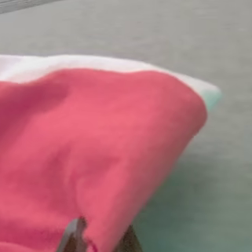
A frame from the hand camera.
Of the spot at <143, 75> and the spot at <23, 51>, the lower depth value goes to the spot at <143, 75>.
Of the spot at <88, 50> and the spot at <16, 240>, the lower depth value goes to the spot at <16, 240>.
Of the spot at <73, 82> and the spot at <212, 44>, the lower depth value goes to the spot at <73, 82>.
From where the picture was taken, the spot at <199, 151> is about 15.0 cm away.
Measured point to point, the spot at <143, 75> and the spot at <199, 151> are 4.8 cm apart.
